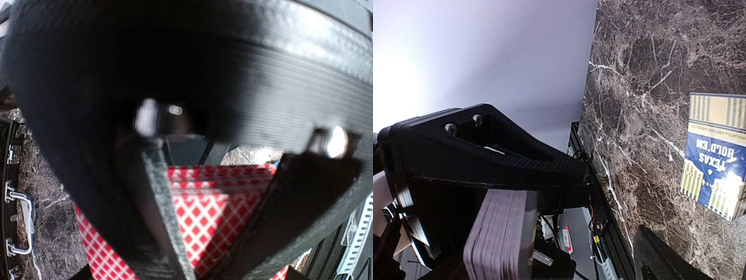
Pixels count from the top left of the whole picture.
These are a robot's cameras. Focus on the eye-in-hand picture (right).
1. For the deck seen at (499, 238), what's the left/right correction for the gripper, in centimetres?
left 1.9 centimetres
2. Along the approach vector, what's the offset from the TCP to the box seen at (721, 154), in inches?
1.8 inches
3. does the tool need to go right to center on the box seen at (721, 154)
yes
